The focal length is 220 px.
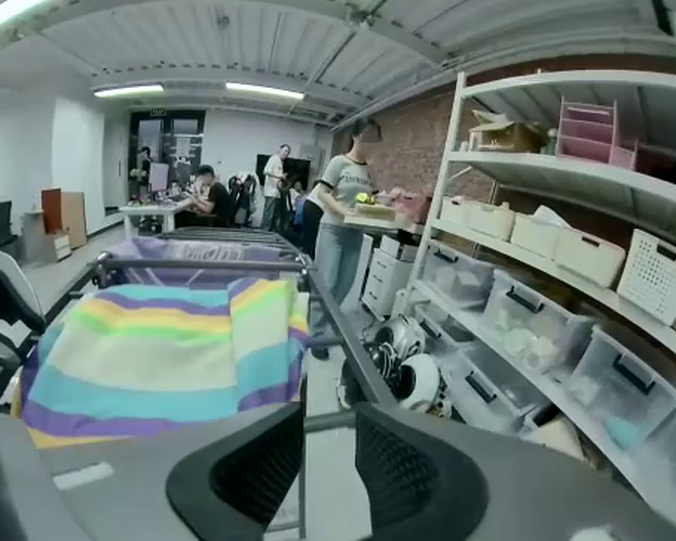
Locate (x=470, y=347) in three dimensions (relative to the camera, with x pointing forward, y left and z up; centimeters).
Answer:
(104.2, -69.8, -38.7)

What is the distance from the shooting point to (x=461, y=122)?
1.84 m

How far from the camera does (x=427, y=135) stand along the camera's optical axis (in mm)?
2292

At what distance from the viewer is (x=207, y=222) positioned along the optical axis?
94.71 inches

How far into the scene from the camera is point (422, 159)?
2.37m

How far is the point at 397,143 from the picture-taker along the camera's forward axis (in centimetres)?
281.7

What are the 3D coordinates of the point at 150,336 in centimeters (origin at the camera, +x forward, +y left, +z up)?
(18.9, 20.0, -6.7)

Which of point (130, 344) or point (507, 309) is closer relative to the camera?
point (130, 344)

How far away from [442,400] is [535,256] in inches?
31.34

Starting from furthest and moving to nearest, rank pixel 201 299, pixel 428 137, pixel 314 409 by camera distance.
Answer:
pixel 428 137 → pixel 314 409 → pixel 201 299

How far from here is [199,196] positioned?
2486 millimetres

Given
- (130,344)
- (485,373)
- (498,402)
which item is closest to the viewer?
(130,344)

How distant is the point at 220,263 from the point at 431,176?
7.914 ft

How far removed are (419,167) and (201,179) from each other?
101.48 inches

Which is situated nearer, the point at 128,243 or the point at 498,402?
the point at 128,243

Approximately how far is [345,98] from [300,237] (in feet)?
8.93

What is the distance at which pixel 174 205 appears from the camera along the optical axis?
205.7cm

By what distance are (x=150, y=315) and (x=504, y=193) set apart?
2020 millimetres

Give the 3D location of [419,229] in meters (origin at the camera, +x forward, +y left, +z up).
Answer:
(1.876, -0.699, 0.357)

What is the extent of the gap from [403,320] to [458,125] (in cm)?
125.5

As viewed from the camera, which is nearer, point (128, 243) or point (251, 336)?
point (251, 336)

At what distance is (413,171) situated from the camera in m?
2.51

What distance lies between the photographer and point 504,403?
2.358ft
